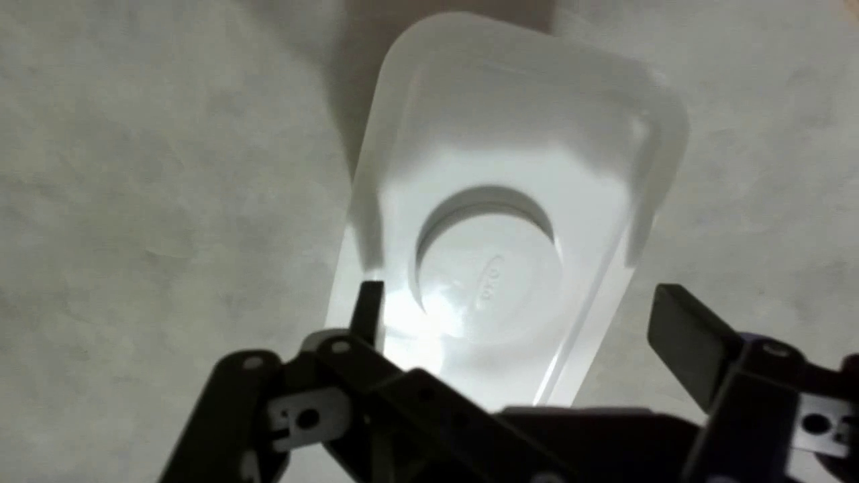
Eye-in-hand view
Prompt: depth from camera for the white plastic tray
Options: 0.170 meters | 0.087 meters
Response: 0.170 meters

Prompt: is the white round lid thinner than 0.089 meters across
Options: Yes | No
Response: Yes

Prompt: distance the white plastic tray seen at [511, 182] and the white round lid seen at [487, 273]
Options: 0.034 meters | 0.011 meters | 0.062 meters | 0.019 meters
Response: 0.034 meters

